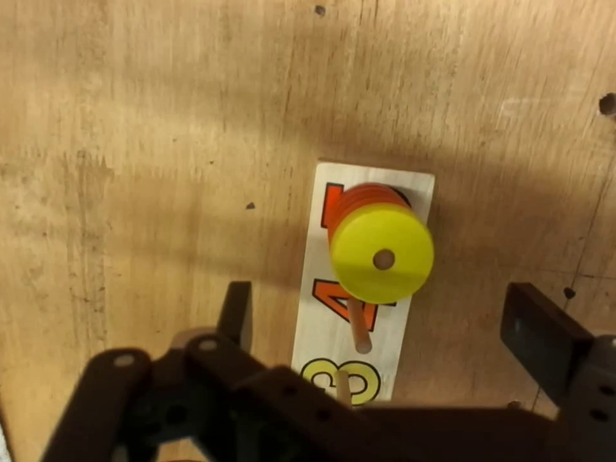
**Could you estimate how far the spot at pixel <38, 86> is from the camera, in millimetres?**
214 millimetres, roughly.

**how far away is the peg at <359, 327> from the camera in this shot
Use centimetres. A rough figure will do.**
Maybe 23 centimetres.

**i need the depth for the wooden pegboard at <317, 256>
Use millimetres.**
Maybe 235 millimetres.

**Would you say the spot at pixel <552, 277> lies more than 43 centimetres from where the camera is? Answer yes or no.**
no

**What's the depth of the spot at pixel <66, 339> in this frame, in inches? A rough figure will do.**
It's 10 inches away.

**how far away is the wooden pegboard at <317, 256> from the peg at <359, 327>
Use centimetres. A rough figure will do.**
About 4 centimetres apart.

